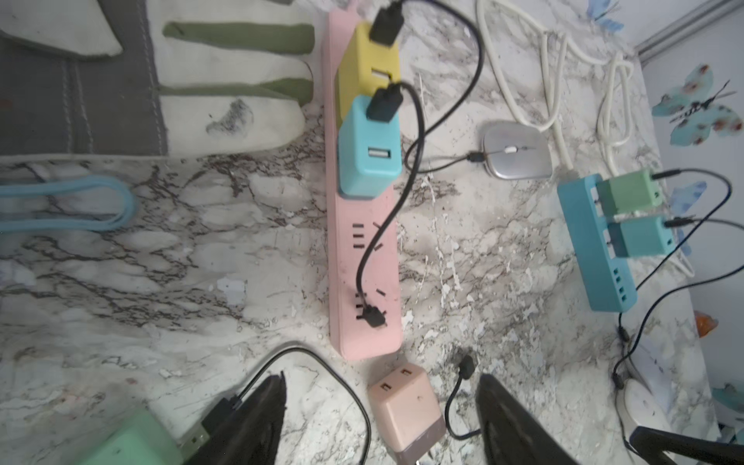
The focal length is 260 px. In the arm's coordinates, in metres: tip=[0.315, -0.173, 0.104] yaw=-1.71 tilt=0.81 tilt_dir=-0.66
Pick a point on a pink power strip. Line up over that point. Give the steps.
Pink power strip: pixel (360, 341)
Going straight down, the gripper lands at: (311, 344)
Offset right in the picture ≈ 0.023 m
Offset up in the picture ≈ 0.003 m
Picture right, in the arm's axes = (cos(yaw), sin(yaw)) = (cos(-1.71), sin(-1.71)) = (-0.139, -0.990)
Picture up, in the arm's axes = (-sin(yaw), cos(yaw)) = (0.990, -0.139)
Move = offset right · picture right + offset up · picture up = 0.023 · (-0.139, -0.990) + 0.003 · (0.990, -0.139) = (0.000, -0.023) m
Goal = tip + move = (0.315, -0.173) + (0.000, -0.023) = (0.315, -0.196) m
Distance to move = √(0.000² + (-0.023)²) = 0.023 m
Already lined up (within 0.02 m)? 0.023 ≥ 0.02, so no
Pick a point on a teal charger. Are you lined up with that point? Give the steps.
Teal charger: pixel (370, 159)
Going straight down, the gripper lands at: (311, 344)
Offset right in the picture ≈ 0.005 m
Offset up in the picture ≈ 0.093 m
Picture right, in the arm's axes = (cos(yaw), sin(yaw)) = (cos(-1.71), sin(-1.71)) = (-0.139, -0.990)
Picture up, in the arm's axes = (-sin(yaw), cos(yaw)) = (0.990, -0.139)
Move = offset right · picture right + offset up · picture up = 0.005 · (-0.139, -0.990) + 0.093 · (0.990, -0.139) = (0.091, -0.018) m
Goal = tip + move = (0.315, -0.173) + (0.091, -0.018) = (0.406, -0.191) m
Distance to move = √(0.091² + (-0.018)²) = 0.093 m
Lined up (within 0.02 m)? 0.093 ≥ 0.02, so no
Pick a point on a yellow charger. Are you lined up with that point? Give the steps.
Yellow charger: pixel (370, 62)
Going straight down, the gripper lands at: (311, 344)
Offset right in the picture ≈ 0.004 m
Offset up in the picture ≈ 0.143 m
Picture right, in the arm's axes = (cos(yaw), sin(yaw)) = (cos(-1.71), sin(-1.71)) = (-0.139, -0.990)
Picture up, in the arm's axes = (-sin(yaw), cos(yaw)) = (0.990, -0.139)
Move = offset right · picture right + offset up · picture up = 0.004 · (-0.139, -0.990) + 0.143 · (0.990, -0.139) = (0.141, -0.024) m
Goal = tip + move = (0.315, -0.173) + (0.141, -0.024) = (0.456, -0.197) m
Distance to move = √(0.141² + (-0.024)²) = 0.143 m
Lined up (within 0.02 m)? 0.143 ≥ 0.02, so no
